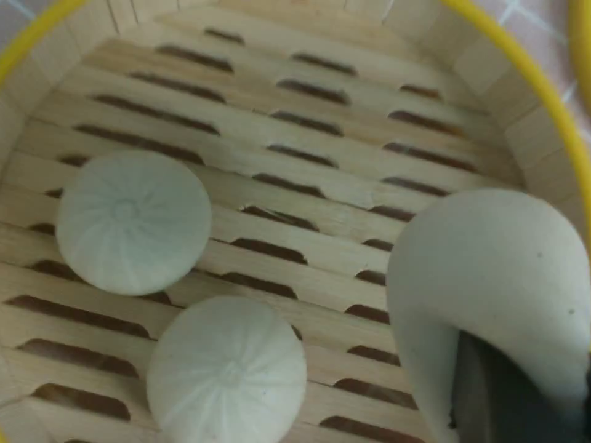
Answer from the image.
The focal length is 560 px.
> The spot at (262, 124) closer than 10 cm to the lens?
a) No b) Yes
a) No
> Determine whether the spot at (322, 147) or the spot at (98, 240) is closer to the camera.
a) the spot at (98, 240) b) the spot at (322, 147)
a) the spot at (98, 240)
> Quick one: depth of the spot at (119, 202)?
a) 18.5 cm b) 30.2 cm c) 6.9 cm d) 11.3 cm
a) 18.5 cm
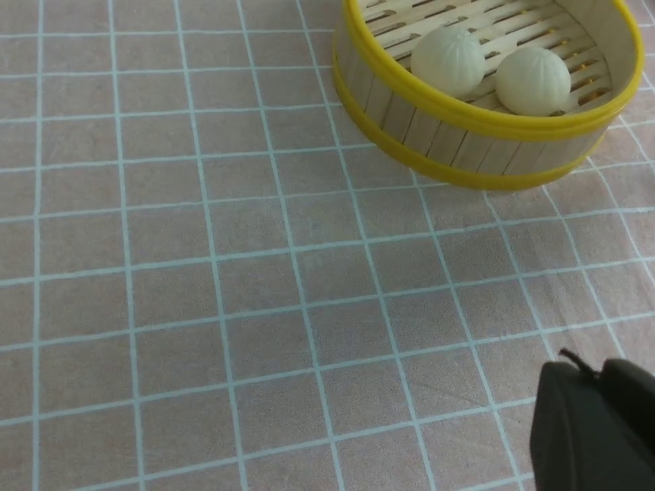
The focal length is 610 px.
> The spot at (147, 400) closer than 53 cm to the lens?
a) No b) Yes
b) Yes
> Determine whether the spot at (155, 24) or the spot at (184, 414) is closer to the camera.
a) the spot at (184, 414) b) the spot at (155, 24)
a) the spot at (184, 414)
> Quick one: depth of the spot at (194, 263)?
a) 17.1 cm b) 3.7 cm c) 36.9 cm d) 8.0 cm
c) 36.9 cm
